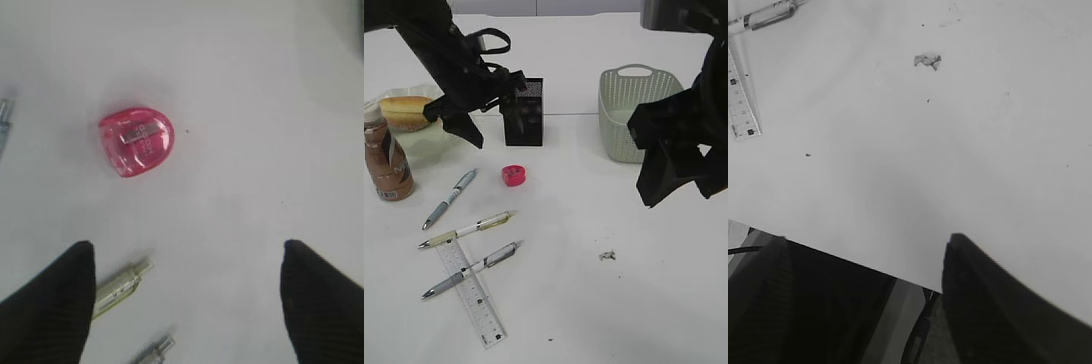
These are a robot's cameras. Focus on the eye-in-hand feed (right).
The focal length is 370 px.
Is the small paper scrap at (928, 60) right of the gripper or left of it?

Confirmed: right.

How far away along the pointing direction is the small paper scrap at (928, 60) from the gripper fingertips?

24.1 centimeters along the approach axis.

